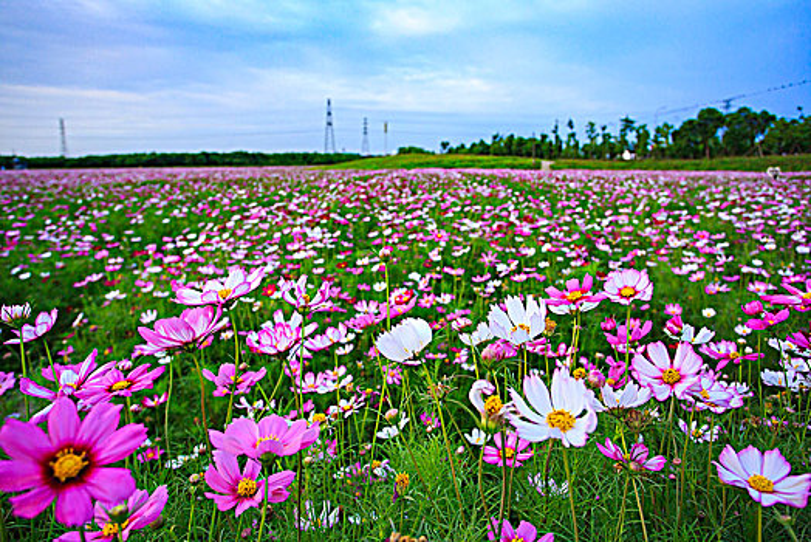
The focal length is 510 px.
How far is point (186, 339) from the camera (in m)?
0.42
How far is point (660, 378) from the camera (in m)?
0.45
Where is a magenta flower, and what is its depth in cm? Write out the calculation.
Location: (265, 437)
Endpoints: (211, 439), (318, 434)
Apparent span = sqrt((318 - 211)**2 + (439 - 434)**2) = 107 px
True span ~ 8.1 cm
Distance = focal length * true span / apparent span = 510 * 8.1 / 107 = 38.6 cm
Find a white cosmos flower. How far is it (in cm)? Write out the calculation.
Location: (554, 409)
Endpoints: (513, 404), (596, 414)
Apparent span = sqrt((596 - 513)**2 + (414 - 404)**2) = 84 px
True span ~ 6.3 cm
Distance = focal length * true span / apparent span = 510 * 6.3 / 84 = 38.2 cm
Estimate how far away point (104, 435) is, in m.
0.33
